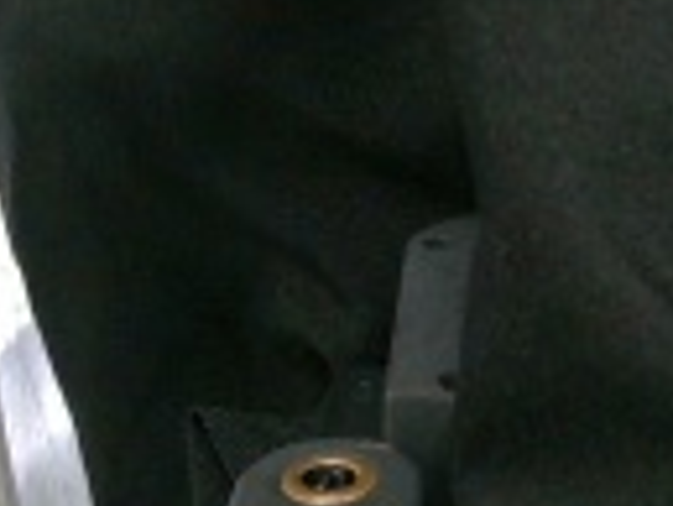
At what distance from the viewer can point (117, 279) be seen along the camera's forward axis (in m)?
0.12

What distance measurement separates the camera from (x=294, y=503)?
7.3cm

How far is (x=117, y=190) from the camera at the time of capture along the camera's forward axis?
0.12 m

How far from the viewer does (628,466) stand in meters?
0.07

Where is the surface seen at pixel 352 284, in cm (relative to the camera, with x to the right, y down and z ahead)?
(0.2, 0.3, 10.8)

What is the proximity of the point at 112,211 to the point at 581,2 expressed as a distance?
0.192ft

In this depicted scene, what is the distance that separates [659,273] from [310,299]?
1.74 inches

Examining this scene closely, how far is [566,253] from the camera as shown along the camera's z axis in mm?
73

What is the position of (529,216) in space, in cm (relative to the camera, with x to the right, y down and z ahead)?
(1.3, -0.2, 7.4)

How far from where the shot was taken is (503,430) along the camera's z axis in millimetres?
74

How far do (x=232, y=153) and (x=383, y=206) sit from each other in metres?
0.02

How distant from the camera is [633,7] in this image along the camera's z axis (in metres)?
0.07

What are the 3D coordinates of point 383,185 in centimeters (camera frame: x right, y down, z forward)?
(0.5, -0.6, 10.8)

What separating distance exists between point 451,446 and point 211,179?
46 mm

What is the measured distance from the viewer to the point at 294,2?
108mm

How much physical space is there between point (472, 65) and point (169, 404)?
0.190 feet

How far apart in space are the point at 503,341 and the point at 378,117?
37 mm

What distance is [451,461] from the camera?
7.6 cm
